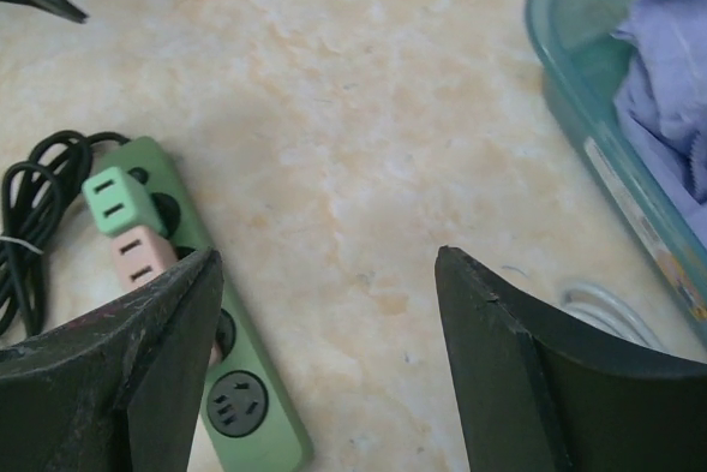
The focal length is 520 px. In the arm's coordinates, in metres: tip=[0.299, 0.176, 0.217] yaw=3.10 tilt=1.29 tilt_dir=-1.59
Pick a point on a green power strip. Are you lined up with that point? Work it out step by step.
Green power strip: at (258, 436)
Where the gripper would land if lowered straight down: (355, 349)
Error right in the image ≈ -0.055 m
Error up in the image ≈ -0.051 m
Image right, in the arm's axes = (cos(yaw), sin(yaw)) = (cos(3.10), sin(3.10)) = (-0.999, 0.042)
Image up, in the arm's axes = (-sin(yaw), cos(yaw)) = (-0.042, -0.999)
Move = error right × image right + error up × image up = -0.055 × (-0.999, 0.042) + (-0.051) × (-0.042, -0.999) = (0.057, 0.049) m
Target = tip + move = (0.299, 0.176) + (0.057, 0.049) = (0.356, 0.225) m
Distance to move = √(0.057² + 0.049²) = 0.075 m
Lined up (within 0.02 m)? 0.075 ≥ 0.02, so no
